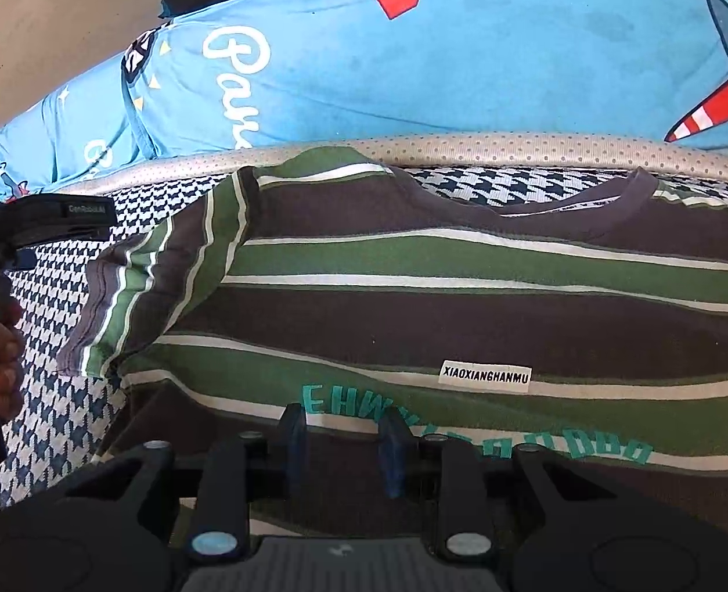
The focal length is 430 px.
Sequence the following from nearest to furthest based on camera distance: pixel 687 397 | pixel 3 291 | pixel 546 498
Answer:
1. pixel 546 498
2. pixel 687 397
3. pixel 3 291

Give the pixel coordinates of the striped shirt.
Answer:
[483,312]

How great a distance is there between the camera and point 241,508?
6.4 cm

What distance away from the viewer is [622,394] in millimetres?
143

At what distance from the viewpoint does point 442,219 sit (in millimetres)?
236

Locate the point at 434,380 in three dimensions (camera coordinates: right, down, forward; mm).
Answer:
(29, 34, 173)

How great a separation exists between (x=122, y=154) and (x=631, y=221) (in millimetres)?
574

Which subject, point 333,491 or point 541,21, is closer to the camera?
point 333,491

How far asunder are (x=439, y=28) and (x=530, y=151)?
0.407 ft

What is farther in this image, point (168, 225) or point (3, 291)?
point (168, 225)

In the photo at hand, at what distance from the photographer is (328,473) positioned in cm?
15.4

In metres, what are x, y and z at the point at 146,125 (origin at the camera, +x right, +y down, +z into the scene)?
(-0.259, -0.210, 0.448)

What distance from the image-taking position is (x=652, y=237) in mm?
193

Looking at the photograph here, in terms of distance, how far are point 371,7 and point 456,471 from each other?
362mm

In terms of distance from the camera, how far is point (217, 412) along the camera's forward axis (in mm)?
189

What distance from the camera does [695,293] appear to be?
6.42 inches

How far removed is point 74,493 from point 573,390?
16.3 cm

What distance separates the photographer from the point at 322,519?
0.461 ft
